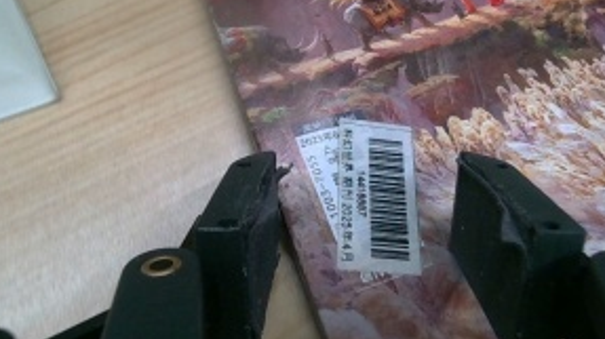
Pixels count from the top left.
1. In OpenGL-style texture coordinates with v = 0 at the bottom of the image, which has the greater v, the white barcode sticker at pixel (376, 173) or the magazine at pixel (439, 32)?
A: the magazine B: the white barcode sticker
A
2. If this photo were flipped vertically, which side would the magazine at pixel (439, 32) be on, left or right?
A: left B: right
B
